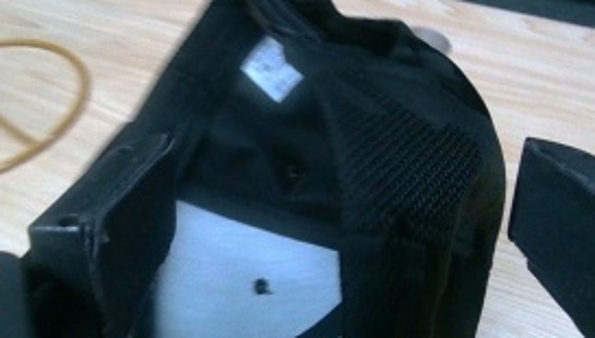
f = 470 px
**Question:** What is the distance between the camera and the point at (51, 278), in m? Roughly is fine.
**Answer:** About 0.06 m from the camera.

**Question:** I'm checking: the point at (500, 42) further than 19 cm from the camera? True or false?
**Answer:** True

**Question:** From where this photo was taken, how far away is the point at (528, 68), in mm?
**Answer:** The point at (528, 68) sits about 386 mm away.

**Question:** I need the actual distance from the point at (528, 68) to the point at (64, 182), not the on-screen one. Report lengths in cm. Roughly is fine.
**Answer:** Just about 36 cm.

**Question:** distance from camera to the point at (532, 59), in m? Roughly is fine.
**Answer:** Maybe 0.39 m.

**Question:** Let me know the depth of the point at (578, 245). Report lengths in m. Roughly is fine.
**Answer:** Close to 0.08 m.

